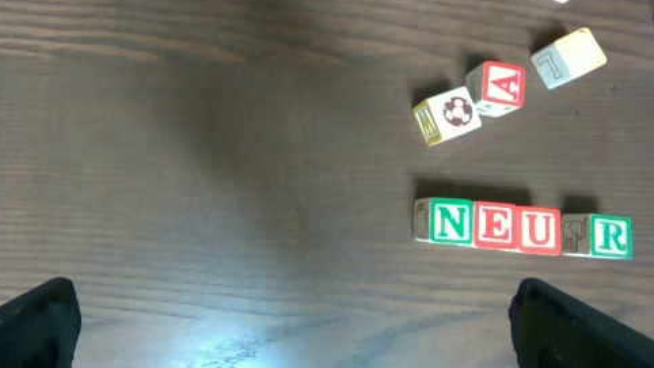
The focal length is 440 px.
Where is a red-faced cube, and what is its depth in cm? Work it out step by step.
Location: (497, 79)
Edges: (495, 61), (495, 116)
Size in pixels = 116 - 61 = 55 px
Actual size ≈ 3.8 cm
Depth = focal length * actual size / size in pixels = 440 * 3.8 / 55 = 30.4 cm
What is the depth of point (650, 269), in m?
0.322
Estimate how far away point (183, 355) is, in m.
0.290
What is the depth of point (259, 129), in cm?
31.9
